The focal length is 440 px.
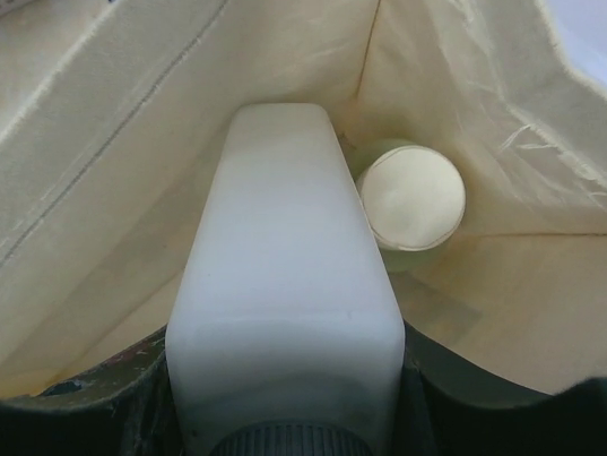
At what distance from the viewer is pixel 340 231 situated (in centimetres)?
10.8

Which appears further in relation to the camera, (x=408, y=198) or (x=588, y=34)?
(x=588, y=34)

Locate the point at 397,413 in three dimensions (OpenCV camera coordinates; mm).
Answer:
(18, 36, 84)

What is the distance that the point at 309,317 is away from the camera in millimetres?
82

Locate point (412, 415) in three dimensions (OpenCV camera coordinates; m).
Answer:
(0.018, 0.032, 0.074)

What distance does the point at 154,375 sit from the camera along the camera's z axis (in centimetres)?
7.8

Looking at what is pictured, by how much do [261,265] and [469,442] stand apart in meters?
0.054

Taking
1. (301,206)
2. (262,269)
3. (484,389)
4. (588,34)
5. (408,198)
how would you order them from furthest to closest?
(588,34)
(408,198)
(301,206)
(262,269)
(484,389)

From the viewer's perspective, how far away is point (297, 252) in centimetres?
9.7

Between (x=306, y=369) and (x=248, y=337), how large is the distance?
1.2 centimetres

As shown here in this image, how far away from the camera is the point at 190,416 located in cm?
8.2

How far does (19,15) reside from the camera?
0.341m

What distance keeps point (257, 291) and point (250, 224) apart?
1.04 inches

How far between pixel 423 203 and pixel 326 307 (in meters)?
0.127

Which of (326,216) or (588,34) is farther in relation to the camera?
(588,34)

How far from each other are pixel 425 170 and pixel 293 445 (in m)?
0.151

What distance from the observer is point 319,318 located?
0.082 meters

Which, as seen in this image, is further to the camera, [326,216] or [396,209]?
[396,209]

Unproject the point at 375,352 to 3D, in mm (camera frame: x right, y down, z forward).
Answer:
(13, 23, 82)

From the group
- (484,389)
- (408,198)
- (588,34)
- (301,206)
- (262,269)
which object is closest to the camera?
(484,389)

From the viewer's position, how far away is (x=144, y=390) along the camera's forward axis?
0.069 metres

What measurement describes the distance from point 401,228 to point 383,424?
12.2 cm

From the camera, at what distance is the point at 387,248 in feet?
0.667
